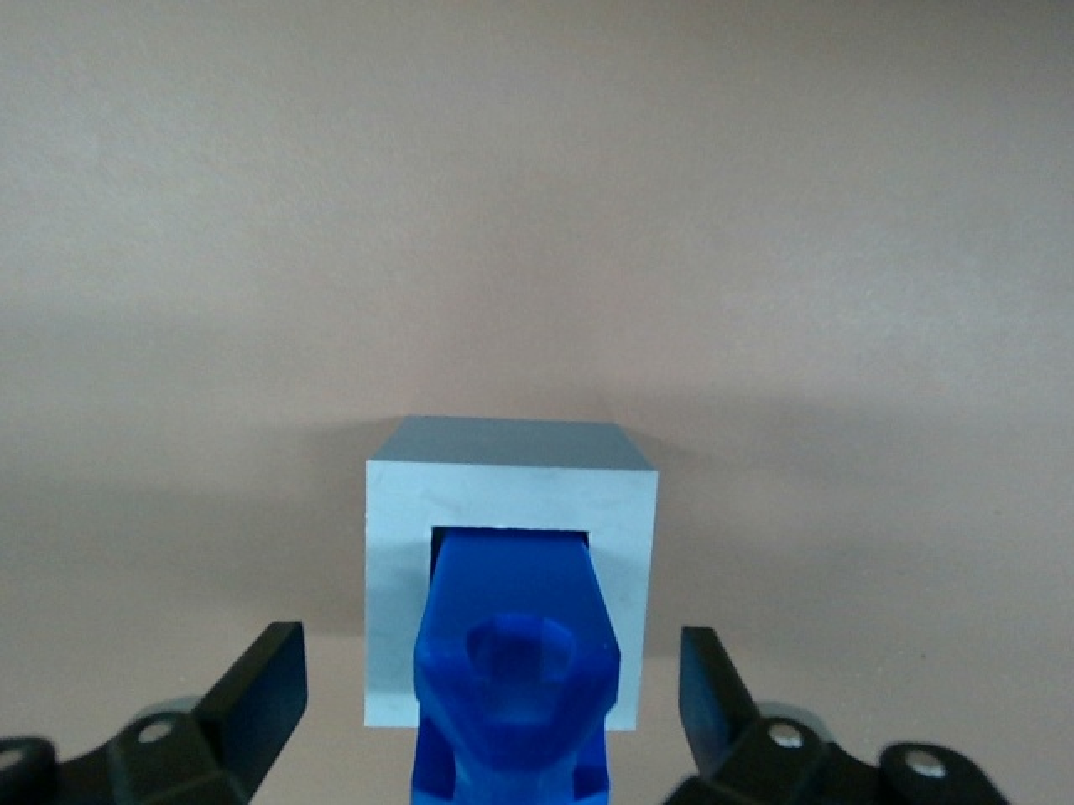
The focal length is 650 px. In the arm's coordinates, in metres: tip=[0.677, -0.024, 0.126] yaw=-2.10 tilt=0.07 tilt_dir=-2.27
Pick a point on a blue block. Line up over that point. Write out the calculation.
Blue block: at (516, 653)
Where the gripper would land: (504, 625)
Error right in the image ~ 0.002 m
Error up in the image ~ -0.006 m
Image right, in the arm's axes = (cos(yaw), sin(yaw)) = (cos(-2.10), sin(-2.10)) = (-0.505, -0.863)
Image up, in the arm's axes = (-sin(yaw), cos(yaw)) = (0.863, -0.505)
Move = error right * image right + error up * image up = 0.002 * (-0.505, -0.863) + (-0.006) * (0.863, -0.505) = (-0.006, 0.001) m
Target = tip + move = (0.677, -0.024) + (-0.006, 0.001) = (0.671, -0.023) m
Distance to move = sqrt((-0.006)**2 + 0.001**2) = 0.006 m
Lined up to begin with (within 0.02 m)? 0.006 < 0.02, so yes
